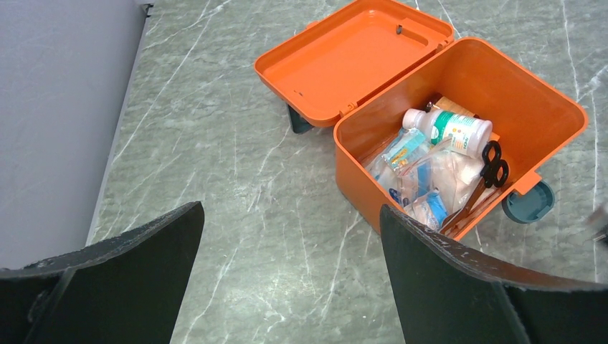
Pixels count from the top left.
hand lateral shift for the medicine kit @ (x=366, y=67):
Right by 8.3 cm.
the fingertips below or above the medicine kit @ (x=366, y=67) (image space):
Below.
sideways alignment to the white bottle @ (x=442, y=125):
Right by 17.0 cm.
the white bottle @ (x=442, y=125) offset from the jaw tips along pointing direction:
19.9 cm.
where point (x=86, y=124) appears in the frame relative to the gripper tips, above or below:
Above.
